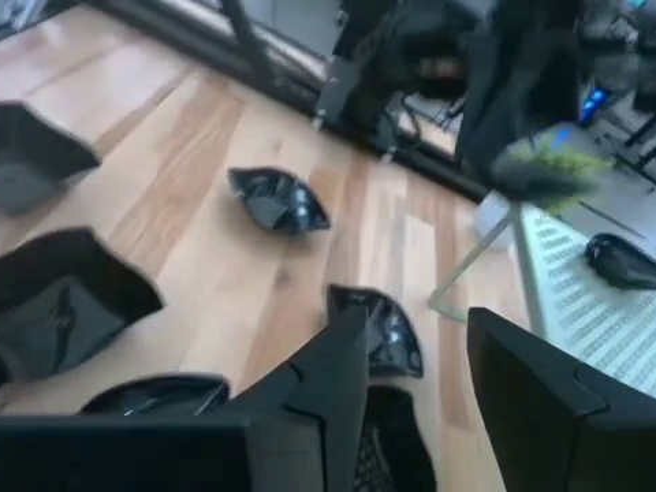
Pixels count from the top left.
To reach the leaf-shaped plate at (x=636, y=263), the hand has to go right.
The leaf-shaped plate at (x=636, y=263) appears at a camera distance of 37.8 centimetres.
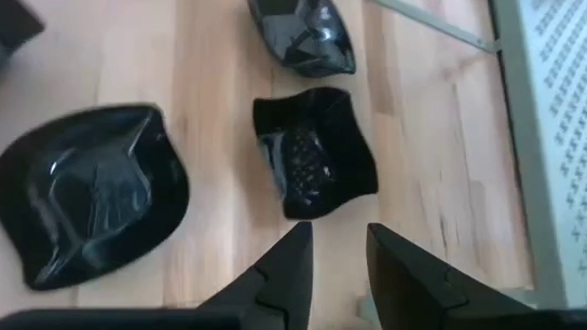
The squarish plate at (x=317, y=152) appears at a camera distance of 26.7 centimetres.
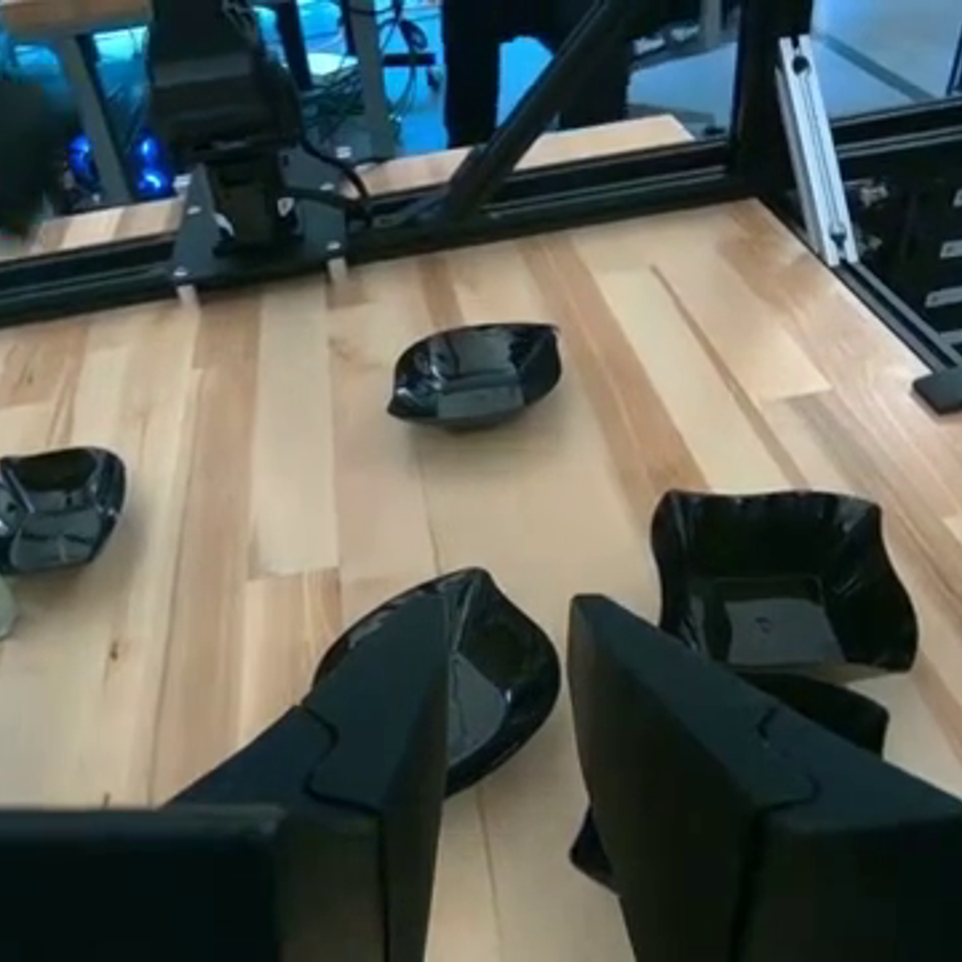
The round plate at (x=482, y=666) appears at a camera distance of 32.6 centimetres.
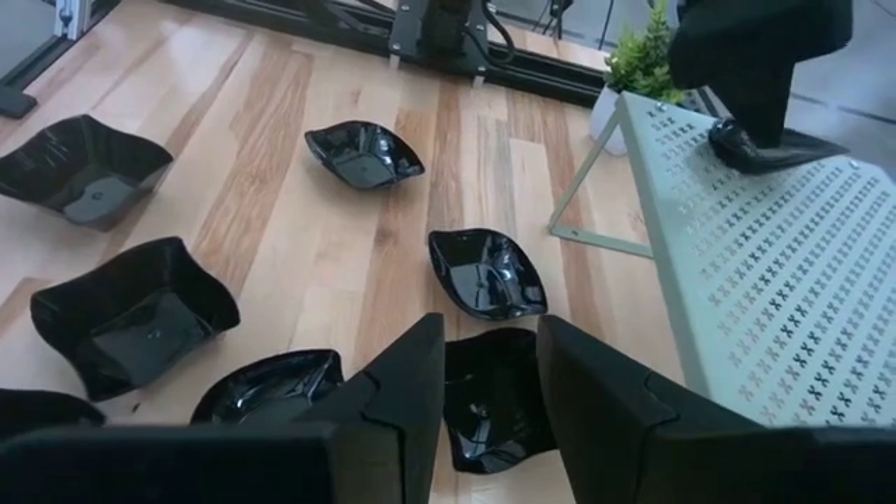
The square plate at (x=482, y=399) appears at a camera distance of 30.9 centimetres.
